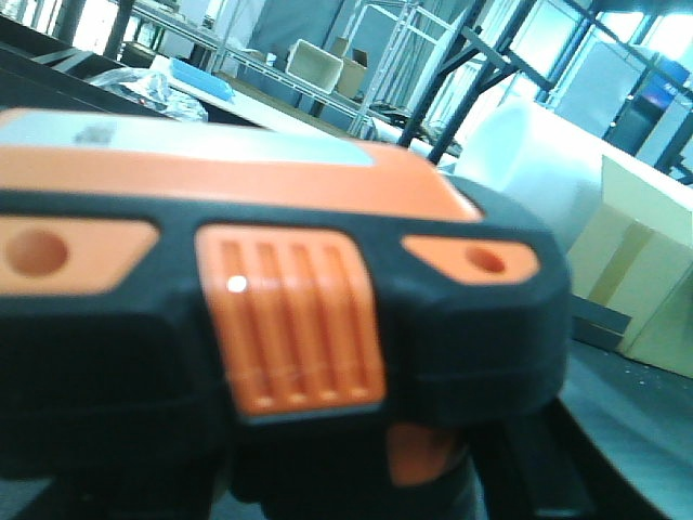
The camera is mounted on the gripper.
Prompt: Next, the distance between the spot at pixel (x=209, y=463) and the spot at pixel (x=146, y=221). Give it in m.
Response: 0.041

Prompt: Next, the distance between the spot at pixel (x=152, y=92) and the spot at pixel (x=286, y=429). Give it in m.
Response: 1.504

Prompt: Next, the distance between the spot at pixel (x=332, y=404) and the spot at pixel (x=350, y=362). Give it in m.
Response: 0.007

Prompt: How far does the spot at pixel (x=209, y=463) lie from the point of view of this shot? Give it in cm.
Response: 8.0

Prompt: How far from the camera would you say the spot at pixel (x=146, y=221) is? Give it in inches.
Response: 2.3

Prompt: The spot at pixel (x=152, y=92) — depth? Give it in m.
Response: 1.417

